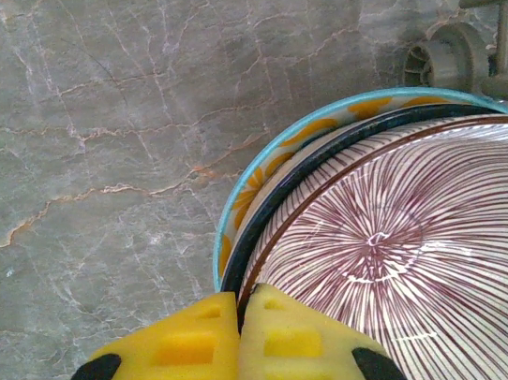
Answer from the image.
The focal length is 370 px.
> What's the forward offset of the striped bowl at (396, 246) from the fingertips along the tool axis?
about 1.8 inches
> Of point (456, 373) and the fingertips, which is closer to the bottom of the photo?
point (456, 373)
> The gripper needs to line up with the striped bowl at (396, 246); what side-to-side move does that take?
2.2 inches right
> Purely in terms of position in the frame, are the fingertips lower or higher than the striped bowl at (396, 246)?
lower
